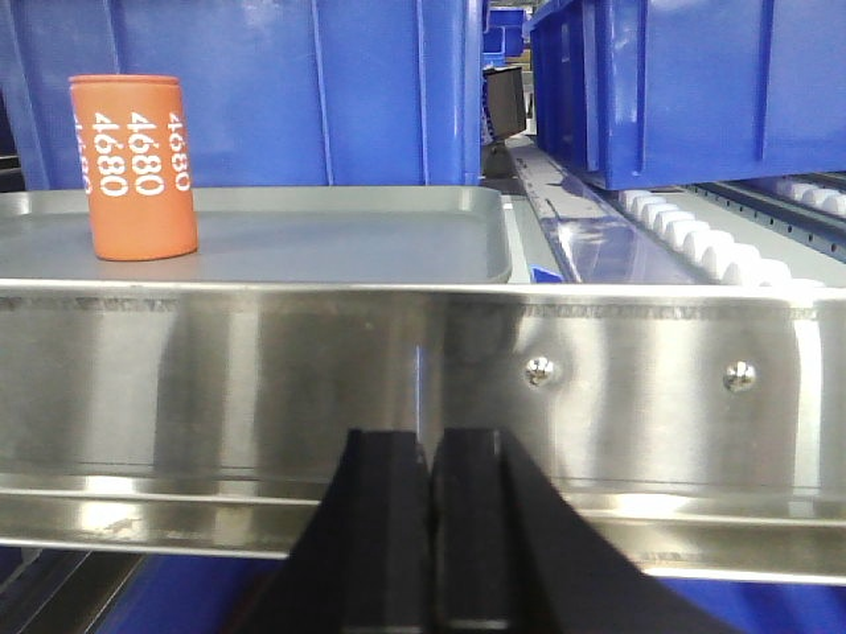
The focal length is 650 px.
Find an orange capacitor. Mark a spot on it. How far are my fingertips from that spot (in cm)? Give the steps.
Where the fingertips would meet: at (423, 458), depth: about 12.0 cm
Orange capacitor: at (132, 164), depth: about 28.8 cm
Forward = object depth - fingertip depth = 28.8 - 12.0 = 16.8 cm
Right of the fingertips: about -12.7 cm
Down from the fingertips: about -8.8 cm
Distance = sqrt(forward^2 + right^2 + down^2) = sqrt(16.8^2 + (-12.7)^2 + (-8.8)^2) = 22.8 cm
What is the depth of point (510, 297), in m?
0.19
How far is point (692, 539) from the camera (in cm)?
20.2
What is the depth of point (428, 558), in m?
0.08
